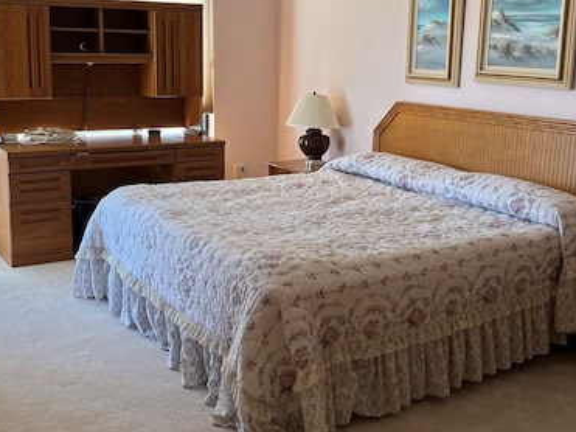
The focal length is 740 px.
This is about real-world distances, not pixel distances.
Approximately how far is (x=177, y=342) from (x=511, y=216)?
5.80 feet

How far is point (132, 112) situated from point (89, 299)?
198cm

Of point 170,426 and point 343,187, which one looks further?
point 343,187

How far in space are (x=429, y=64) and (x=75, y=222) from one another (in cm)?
270

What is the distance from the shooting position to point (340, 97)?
18.7 feet

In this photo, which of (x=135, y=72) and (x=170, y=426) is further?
(x=135, y=72)

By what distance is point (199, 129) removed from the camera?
6.01 metres

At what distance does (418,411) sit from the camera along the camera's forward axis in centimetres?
308

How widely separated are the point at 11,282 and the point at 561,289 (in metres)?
3.18

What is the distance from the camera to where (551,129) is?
4.06m

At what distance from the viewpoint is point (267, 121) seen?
6.44 m

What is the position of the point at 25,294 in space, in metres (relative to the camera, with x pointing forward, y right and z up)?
(4.36, -1.54, -0.46)

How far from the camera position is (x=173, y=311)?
11.1 ft

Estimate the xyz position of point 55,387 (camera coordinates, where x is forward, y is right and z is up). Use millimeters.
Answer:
(3212, -1008, -741)

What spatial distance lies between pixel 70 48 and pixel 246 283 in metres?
3.24

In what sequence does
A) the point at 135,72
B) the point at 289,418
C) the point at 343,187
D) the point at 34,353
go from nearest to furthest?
1. the point at 289,418
2. the point at 34,353
3. the point at 343,187
4. the point at 135,72

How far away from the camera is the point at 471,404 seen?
315 cm

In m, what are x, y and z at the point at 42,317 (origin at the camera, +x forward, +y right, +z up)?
(4.01, -1.33, -0.55)

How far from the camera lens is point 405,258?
10.1 ft

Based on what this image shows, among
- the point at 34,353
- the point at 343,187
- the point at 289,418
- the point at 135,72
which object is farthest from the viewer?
the point at 135,72

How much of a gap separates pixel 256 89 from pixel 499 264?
3.50m

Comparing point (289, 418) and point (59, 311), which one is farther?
point (59, 311)

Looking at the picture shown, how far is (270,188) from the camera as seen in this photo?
448 cm
